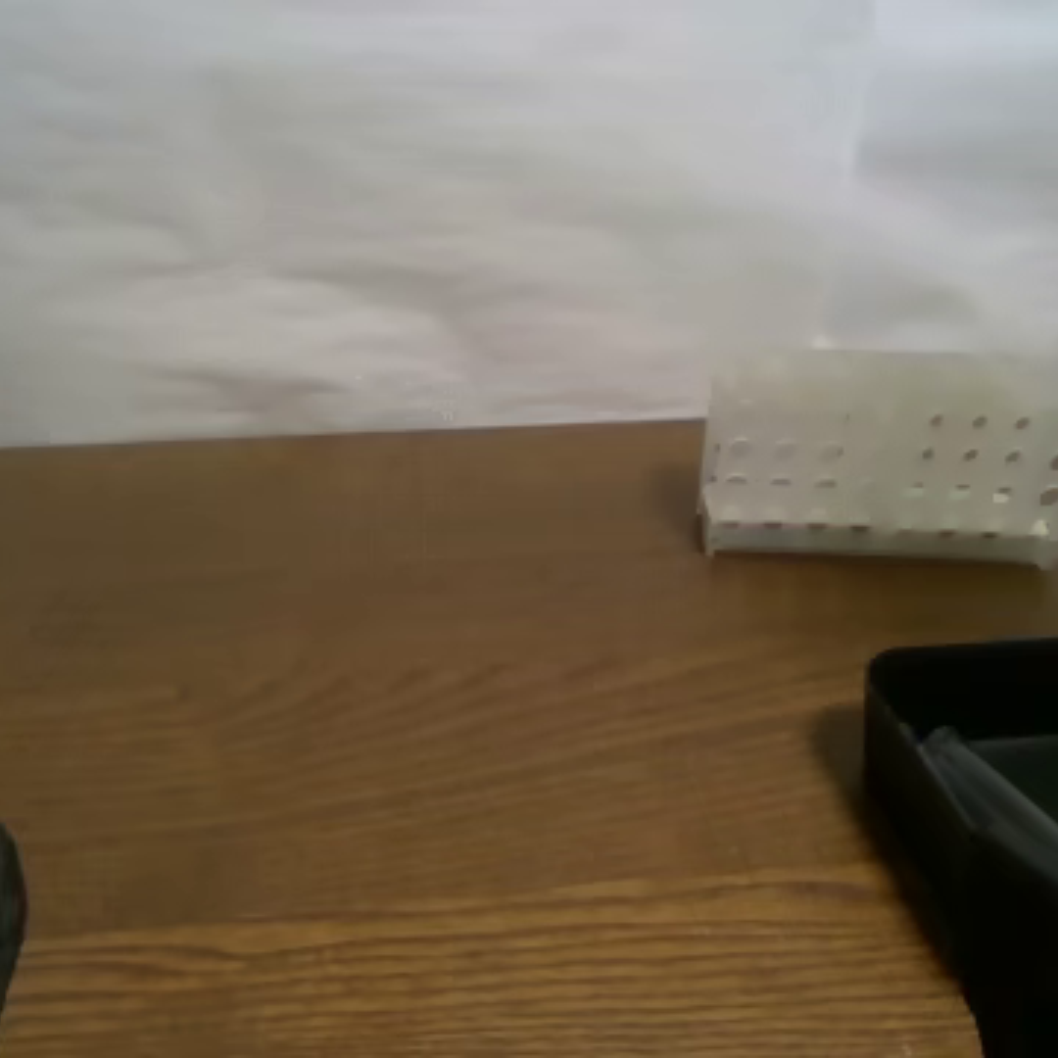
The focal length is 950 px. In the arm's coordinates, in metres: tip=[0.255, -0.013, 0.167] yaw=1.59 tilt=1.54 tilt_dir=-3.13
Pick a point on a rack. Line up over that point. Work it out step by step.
Rack: pixel (897, 456)
Where the gripper would land: below the picture
Error right in the picture: about 0.199 m
Error up in the picture: about 0.375 m
Picture right, in the arm's axes = (cos(yaw), sin(yaw)) = (cos(1.59), sin(1.59)) = (-0.019, 1.000)
Picture up, in the arm's axes = (-sin(yaw), cos(yaw)) = (-1.000, -0.019)
Move = error right * picture right + error up * picture up = 0.199 * (-0.019, 1.000) + 0.375 * (-1.000, -0.019) = (-0.379, 0.192) m
New position = tip + move = (0.255, -0.013) + (-0.379, 0.192) = (-0.124, 0.179) m
Distance to move = sqrt((-0.379)^2 + 0.192^2) = 0.425 m
Lined up to begin with (within 0.02 m)? 0.425 >= 0.02, so no
